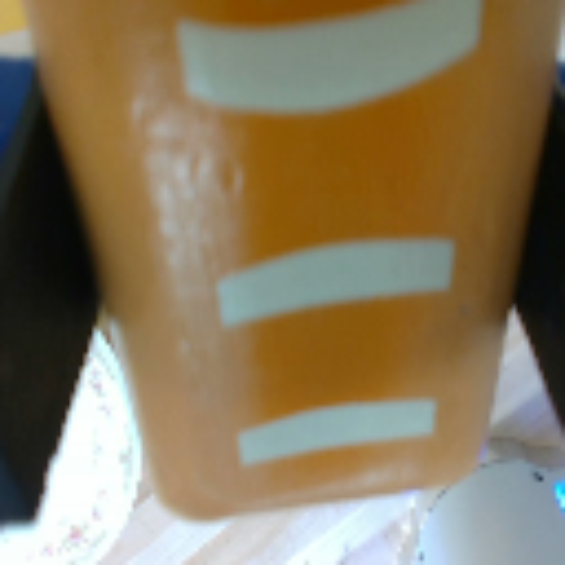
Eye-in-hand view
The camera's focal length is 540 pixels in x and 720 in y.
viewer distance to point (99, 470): 467 mm
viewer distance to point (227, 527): 529 mm
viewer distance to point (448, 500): 488 mm
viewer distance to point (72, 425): 448 mm
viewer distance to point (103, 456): 462 mm
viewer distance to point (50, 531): 488 mm
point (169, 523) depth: 521 mm
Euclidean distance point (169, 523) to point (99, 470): 89 mm
